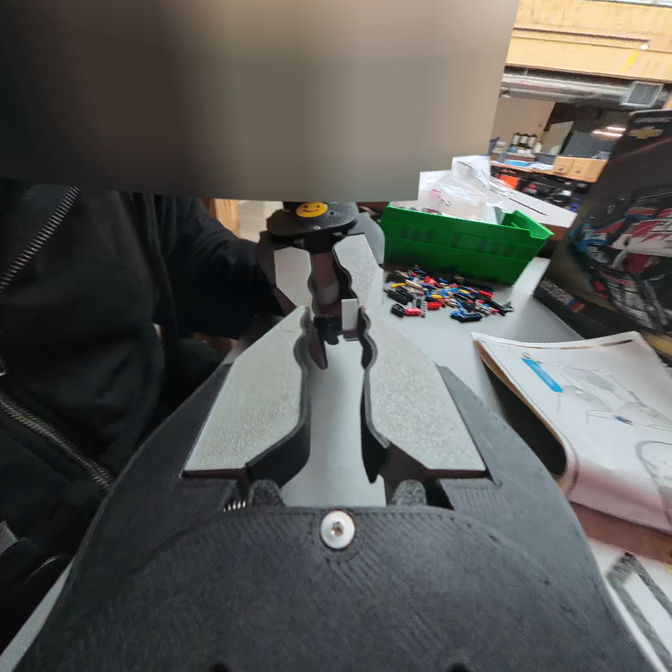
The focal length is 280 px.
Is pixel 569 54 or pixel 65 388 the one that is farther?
pixel 569 54

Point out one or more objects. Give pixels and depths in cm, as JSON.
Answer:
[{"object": "set box", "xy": [625, 236], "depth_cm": 36.3}, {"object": "green bin", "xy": [454, 247], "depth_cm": 51.4}, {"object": "black connector", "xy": [326, 327], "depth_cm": 14.6}]

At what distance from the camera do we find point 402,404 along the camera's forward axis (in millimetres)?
80

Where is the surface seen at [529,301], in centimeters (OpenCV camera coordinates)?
(33.7, -6.1, 49.0)

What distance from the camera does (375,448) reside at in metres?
0.072

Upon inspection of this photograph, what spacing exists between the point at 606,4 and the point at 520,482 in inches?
311.94

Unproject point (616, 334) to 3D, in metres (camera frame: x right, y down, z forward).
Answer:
(0.362, -0.002, 0.364)

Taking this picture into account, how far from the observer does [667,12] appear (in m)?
4.352

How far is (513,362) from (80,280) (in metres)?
0.402

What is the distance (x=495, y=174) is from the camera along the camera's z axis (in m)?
4.461

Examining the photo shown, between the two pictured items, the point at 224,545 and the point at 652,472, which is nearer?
the point at 224,545

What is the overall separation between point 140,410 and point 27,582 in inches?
4.09

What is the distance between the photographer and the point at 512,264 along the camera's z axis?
0.508 metres

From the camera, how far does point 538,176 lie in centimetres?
338.7

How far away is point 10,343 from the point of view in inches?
6.74

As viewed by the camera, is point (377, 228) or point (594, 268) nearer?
point (377, 228)

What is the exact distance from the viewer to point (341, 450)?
220 millimetres

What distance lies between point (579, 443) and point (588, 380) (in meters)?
0.151
